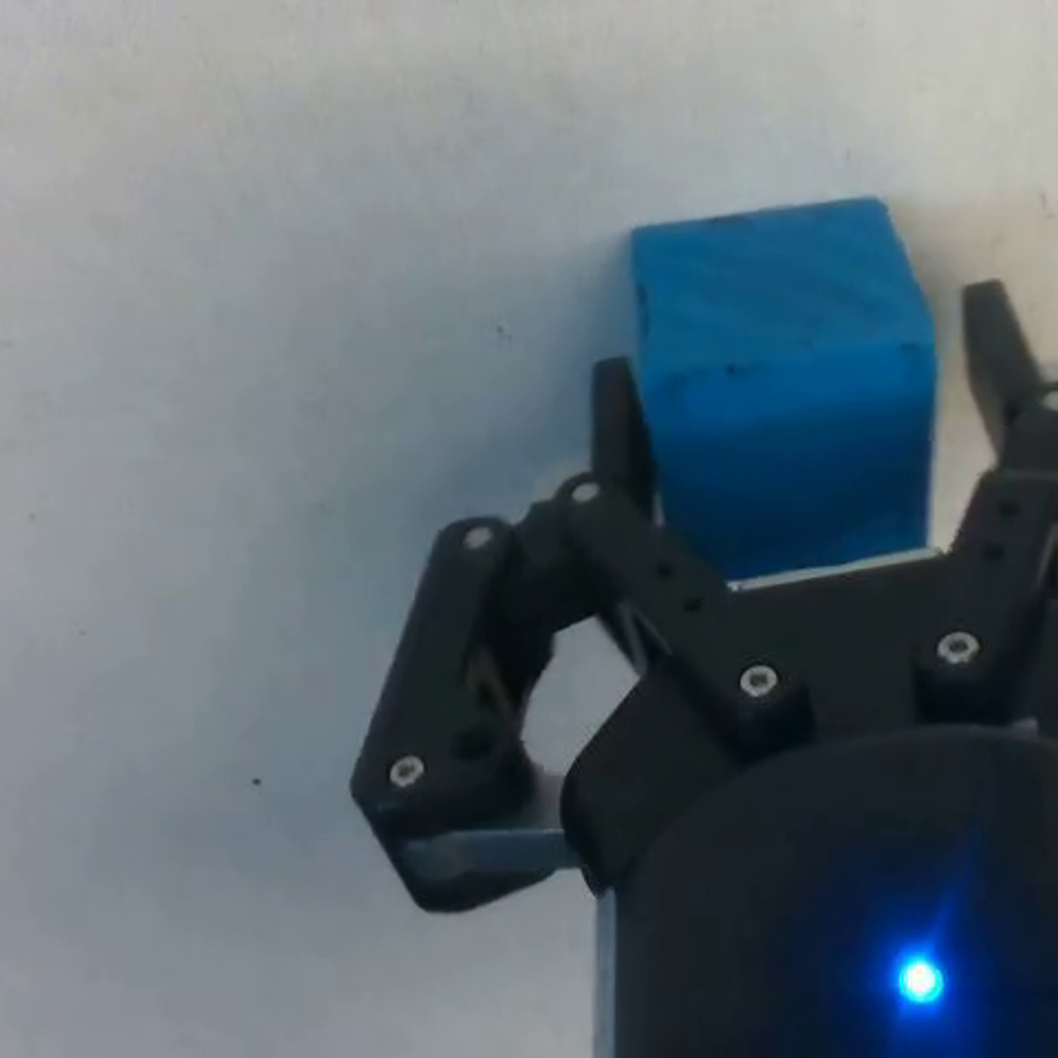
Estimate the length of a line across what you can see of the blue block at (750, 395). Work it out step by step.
True span ~ 4.8 cm
Edges: (645, 409), (936, 371)
Span in pixels = sqrt((936 - 645)**2 + (409 - 371)**2) = 293 px
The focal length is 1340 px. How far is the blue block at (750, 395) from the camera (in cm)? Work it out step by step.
Distance = focal length * true span / span in pixels = 1340 * 4.8 / 293 = 22.0 cm
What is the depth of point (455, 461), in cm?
29.2
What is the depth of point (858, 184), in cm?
25.3
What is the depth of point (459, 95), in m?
0.239
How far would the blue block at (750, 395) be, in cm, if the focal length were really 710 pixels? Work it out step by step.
Distance = focal length * true span / span in pixels = 710 * 4.8 / 293 = 11.6 cm
